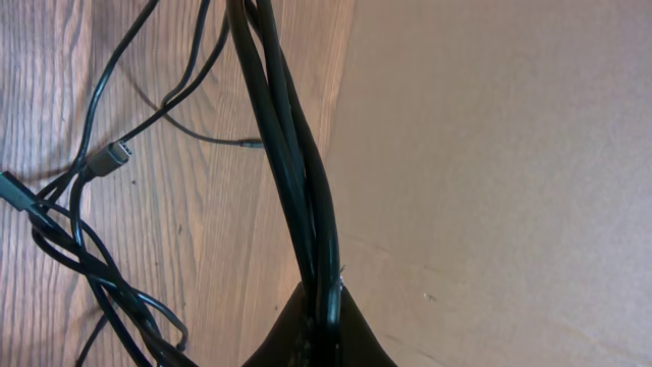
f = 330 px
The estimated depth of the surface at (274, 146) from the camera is 75 mm.
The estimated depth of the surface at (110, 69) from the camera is 261 mm.
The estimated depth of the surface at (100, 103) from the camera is 262 mm.
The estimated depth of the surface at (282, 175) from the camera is 75 mm.
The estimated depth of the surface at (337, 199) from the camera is 585 mm.
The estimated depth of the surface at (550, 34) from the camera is 414 mm.
